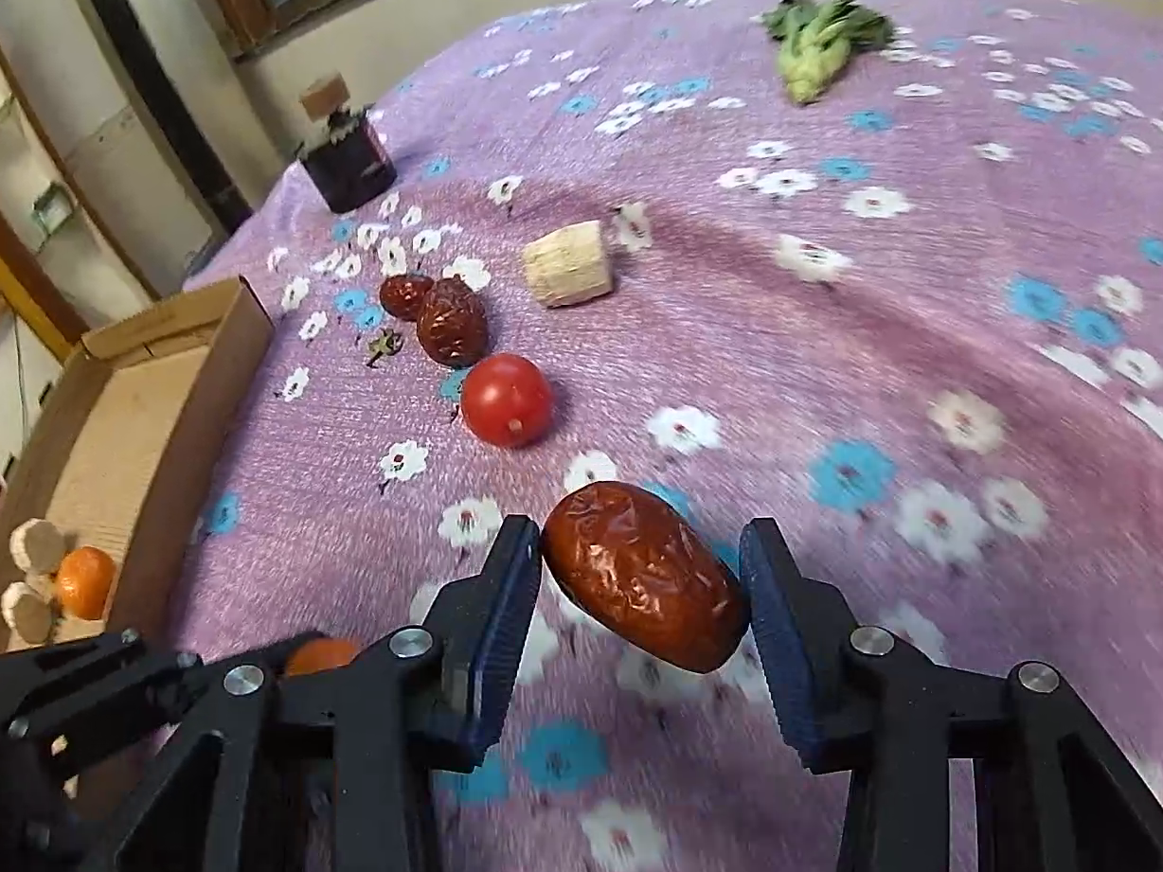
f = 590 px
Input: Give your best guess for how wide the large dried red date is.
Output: around 26 millimeters
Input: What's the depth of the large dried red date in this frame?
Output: around 105 millimeters
